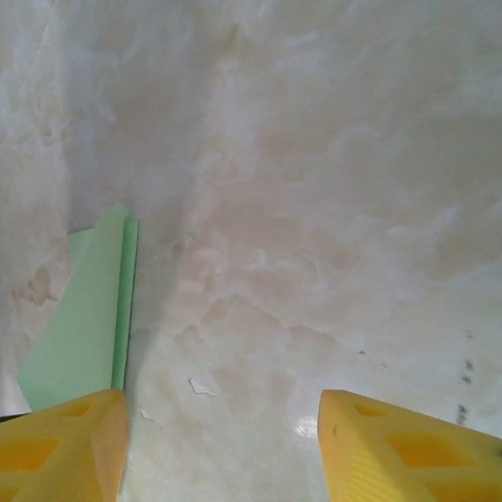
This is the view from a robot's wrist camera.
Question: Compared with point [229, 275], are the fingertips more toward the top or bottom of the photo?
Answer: Bottom.

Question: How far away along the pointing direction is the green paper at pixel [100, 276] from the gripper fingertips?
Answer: Around 5.2 inches.

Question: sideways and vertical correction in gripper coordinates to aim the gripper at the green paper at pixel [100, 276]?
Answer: Left by 2.6 inches, down by 1.5 inches.

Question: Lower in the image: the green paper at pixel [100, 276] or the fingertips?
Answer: The fingertips.

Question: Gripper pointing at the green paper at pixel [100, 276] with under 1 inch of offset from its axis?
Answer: No.

